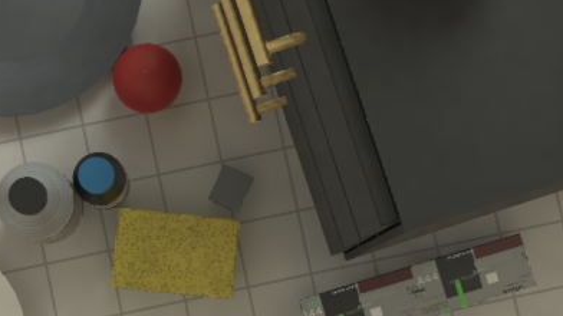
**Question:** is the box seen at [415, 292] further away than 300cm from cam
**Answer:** no

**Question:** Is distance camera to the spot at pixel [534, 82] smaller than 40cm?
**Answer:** no

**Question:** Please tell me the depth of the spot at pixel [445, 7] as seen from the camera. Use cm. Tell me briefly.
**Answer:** 92.5cm, roughly.

